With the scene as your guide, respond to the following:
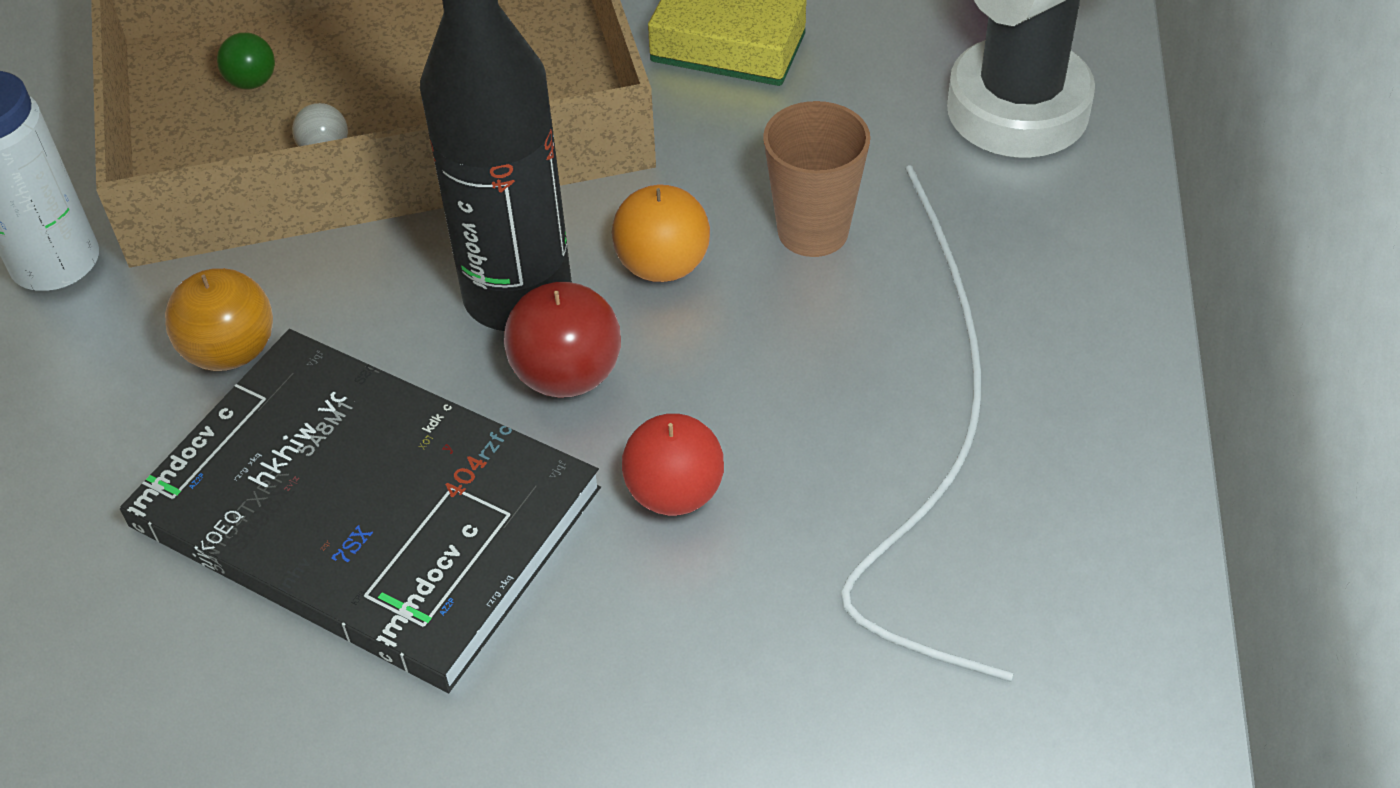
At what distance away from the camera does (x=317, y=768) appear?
3.019ft

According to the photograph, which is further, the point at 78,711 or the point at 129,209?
the point at 129,209

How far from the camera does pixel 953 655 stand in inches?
37.38

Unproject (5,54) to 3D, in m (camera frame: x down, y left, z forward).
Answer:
(-0.269, 0.551, 1.319)

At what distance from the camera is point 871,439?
3.461 feet

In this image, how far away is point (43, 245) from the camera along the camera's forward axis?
43.97 inches

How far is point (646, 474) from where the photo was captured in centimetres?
98.4

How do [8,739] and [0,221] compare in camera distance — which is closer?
[8,739]

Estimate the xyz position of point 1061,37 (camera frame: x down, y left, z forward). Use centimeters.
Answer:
(-24.8, -25.2, 115.8)

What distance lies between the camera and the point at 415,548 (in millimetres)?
987

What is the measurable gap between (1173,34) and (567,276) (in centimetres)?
72.9

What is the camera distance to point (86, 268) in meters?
1.154

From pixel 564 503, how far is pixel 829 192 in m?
0.277

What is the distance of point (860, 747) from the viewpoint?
36.21 inches

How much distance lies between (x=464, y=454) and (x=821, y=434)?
0.225 metres

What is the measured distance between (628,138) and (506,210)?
0.185 m

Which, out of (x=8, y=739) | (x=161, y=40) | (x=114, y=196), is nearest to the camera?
(x=8, y=739)
